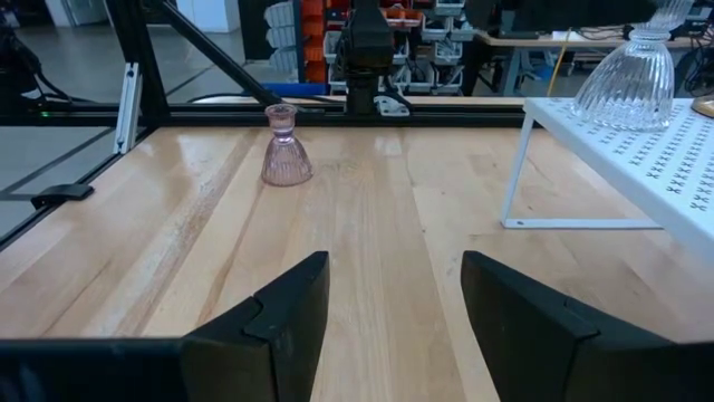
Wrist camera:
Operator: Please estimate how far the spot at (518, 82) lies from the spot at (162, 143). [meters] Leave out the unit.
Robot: 2.637
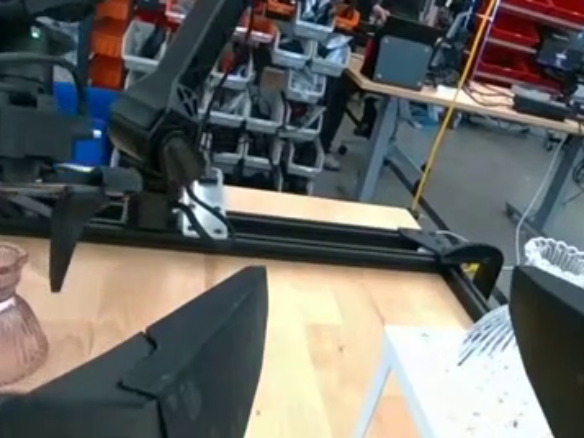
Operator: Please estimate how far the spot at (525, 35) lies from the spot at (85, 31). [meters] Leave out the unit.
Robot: 3.922
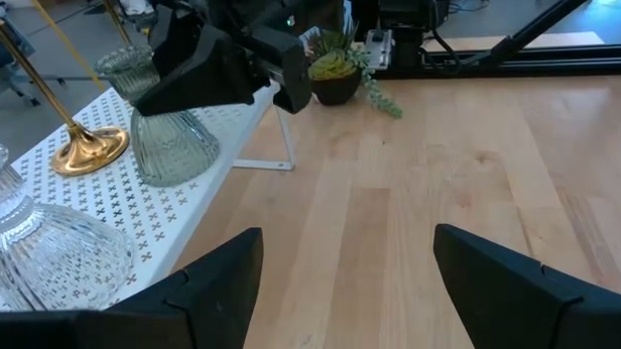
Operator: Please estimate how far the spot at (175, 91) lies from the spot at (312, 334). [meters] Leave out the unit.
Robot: 0.230
